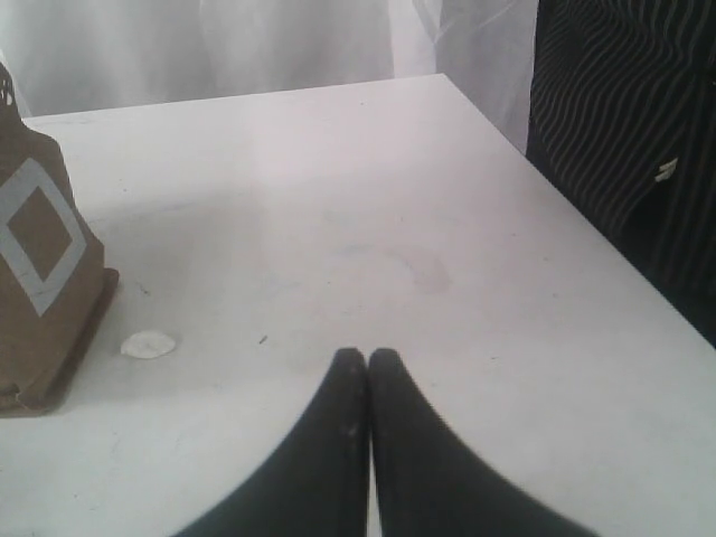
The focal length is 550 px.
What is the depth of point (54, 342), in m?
0.318
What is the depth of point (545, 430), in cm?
29.0
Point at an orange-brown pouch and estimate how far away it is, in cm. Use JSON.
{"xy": [45, 303], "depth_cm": 31.1}
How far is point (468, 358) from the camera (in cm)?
33.1
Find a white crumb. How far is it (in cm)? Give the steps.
Pixel: (149, 346)
Opposite edges: (121, 345), (176, 345)
Size in the image = 176 - 121 = 55 px
Actual size: about 3.5 cm
Distance = focal length * actual size / size in the image = 550 * 3.5 / 55 = 35.0 cm
